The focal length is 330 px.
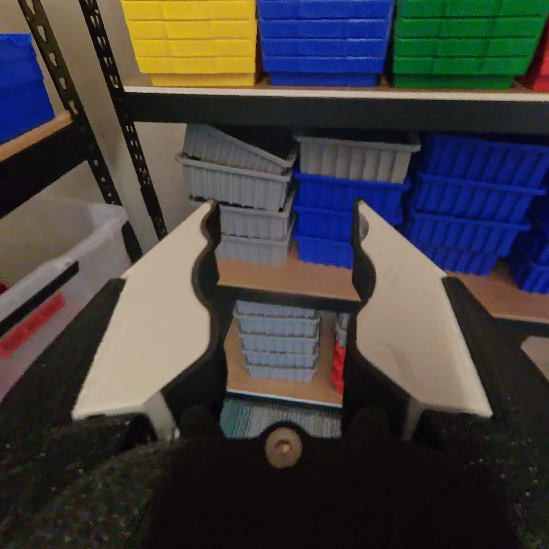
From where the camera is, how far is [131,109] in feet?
2.041

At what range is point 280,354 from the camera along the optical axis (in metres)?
1.198

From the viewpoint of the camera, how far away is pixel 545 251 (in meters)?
0.754

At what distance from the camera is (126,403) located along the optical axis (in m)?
0.067

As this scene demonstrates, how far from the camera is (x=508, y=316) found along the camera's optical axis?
2.628 feet

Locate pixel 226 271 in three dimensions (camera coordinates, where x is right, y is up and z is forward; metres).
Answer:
(-0.132, 0.017, 0.952)

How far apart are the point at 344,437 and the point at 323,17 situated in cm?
60.1

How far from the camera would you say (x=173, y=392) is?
6.9cm

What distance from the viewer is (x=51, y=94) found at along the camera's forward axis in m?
1.213

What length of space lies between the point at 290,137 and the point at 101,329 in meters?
0.800

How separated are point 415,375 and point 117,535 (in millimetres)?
55

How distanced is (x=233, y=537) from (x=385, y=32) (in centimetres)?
61.8

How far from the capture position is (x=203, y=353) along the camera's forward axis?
7.5cm

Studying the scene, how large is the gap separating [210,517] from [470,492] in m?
0.037

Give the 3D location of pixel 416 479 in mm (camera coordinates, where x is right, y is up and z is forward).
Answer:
(21, -30, 51)

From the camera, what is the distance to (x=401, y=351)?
0.073 metres

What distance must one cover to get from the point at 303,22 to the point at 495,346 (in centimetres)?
58.4

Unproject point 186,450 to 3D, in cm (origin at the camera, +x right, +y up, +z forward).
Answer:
(-1.3, -2.7, 5.6)
